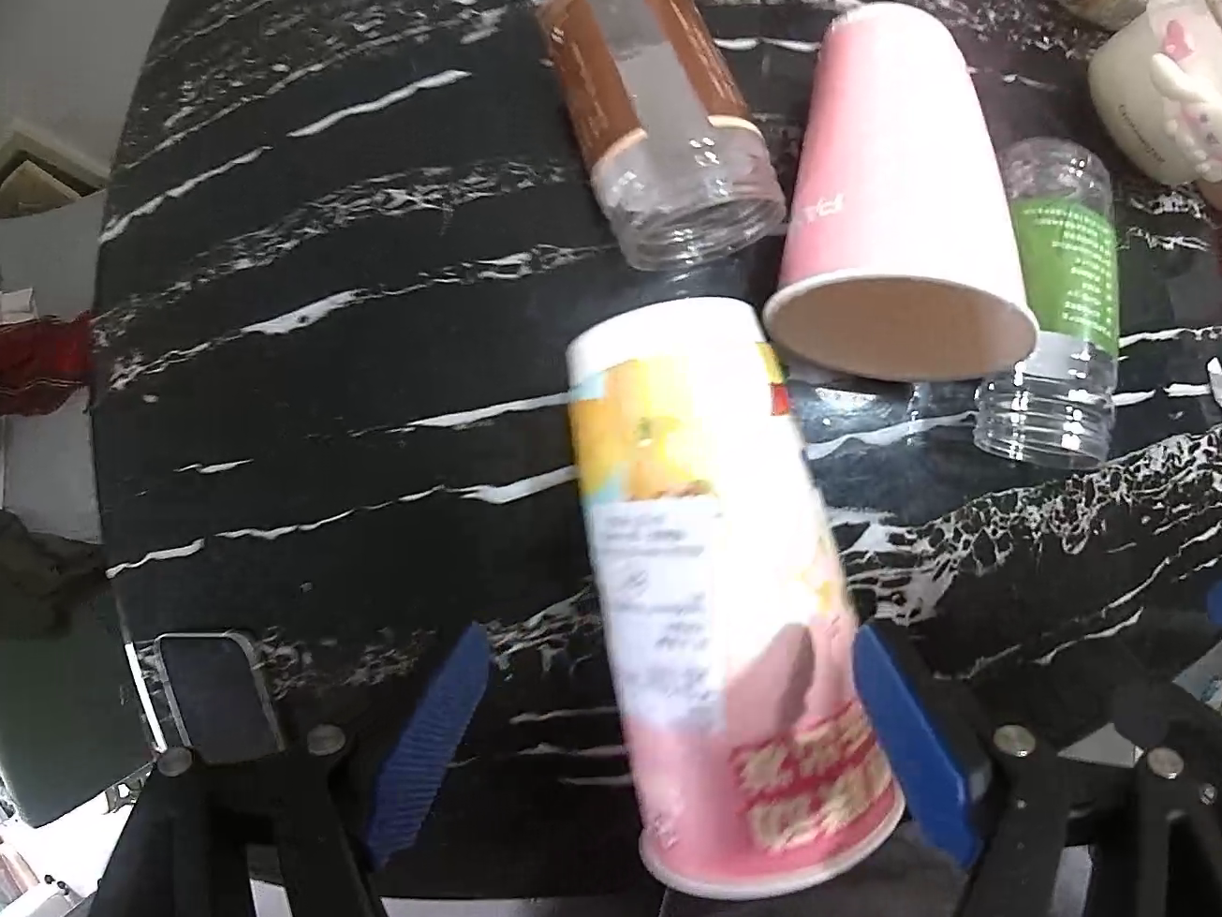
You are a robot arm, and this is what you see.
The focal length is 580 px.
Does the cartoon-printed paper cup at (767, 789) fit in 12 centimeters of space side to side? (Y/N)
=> Y
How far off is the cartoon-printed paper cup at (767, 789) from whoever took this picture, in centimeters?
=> about 12.8 centimeters
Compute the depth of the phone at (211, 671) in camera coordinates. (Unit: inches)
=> about 7.4 inches
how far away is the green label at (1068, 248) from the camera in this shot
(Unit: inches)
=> about 6.5 inches
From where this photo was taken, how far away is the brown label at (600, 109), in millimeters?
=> about 158 millimeters
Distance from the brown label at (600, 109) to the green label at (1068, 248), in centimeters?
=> about 17.2 centimeters
